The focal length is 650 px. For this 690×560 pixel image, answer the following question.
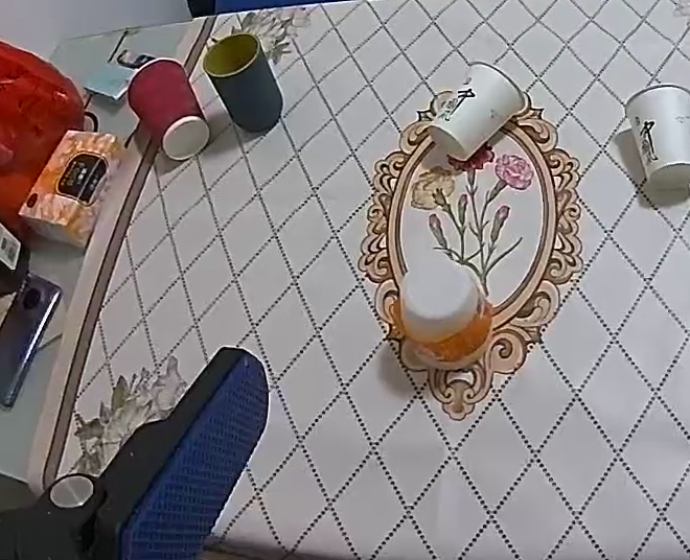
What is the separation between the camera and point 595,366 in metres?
0.529

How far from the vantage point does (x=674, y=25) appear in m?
0.679

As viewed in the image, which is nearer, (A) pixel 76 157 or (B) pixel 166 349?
(B) pixel 166 349

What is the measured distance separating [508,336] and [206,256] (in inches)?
13.28

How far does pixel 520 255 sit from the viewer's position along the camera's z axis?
600mm

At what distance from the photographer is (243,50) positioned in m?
0.721

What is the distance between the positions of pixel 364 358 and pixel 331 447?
8.9cm

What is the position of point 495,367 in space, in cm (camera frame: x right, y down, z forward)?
(13.0, 7.9, 55.7)

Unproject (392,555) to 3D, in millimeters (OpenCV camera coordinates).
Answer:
(28, 231, 505)

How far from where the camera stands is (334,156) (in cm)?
71.8

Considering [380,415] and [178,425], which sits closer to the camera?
[178,425]

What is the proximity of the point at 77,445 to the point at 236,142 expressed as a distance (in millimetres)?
402

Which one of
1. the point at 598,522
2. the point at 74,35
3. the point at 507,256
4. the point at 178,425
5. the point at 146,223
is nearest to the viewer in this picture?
the point at 178,425

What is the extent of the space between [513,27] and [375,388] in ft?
1.575

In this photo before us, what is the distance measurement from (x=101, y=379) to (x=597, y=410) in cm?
50.0

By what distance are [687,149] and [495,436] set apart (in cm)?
32.7

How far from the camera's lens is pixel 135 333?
2.232 ft

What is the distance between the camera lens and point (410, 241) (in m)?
0.641

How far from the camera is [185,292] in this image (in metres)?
0.689

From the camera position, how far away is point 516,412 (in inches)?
20.94

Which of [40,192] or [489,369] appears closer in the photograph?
[489,369]

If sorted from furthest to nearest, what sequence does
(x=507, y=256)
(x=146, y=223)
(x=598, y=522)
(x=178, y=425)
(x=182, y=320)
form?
1. (x=146, y=223)
2. (x=182, y=320)
3. (x=507, y=256)
4. (x=598, y=522)
5. (x=178, y=425)

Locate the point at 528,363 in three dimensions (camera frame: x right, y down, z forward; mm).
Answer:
(158, 76, 550)
